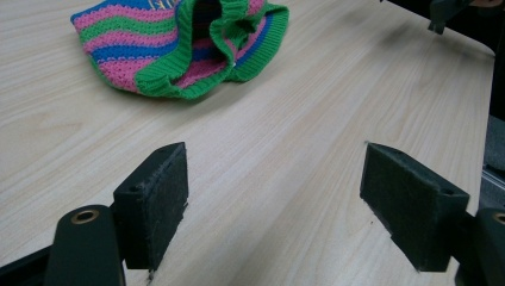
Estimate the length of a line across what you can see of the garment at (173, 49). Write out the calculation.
Physical span ≈ 16.0 cm
Endpoints: (83, 49), (278, 49)
Span in pixels = 278 - 83 = 195 px
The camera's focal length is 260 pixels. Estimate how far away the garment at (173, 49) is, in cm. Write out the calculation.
Distance = focal length · physical span / span in pixels = 260 · 16.0 / 195 = 21.3 cm
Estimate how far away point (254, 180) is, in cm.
16.0
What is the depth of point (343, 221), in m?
0.154
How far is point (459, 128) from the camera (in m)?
0.232
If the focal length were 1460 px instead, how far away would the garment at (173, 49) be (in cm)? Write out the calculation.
Distance = focal length · physical span / span in pixels = 1460 · 16.0 / 195 = 119.8 cm
